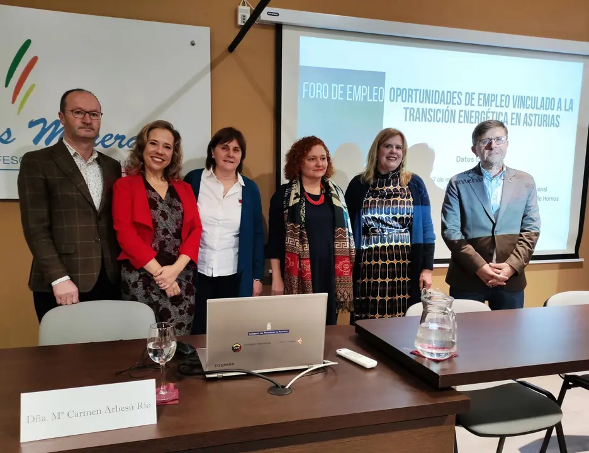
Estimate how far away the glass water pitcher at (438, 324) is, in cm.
133.6
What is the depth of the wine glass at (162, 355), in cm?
117.9
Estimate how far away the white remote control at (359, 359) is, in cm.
140.3
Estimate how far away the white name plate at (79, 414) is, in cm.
100.1
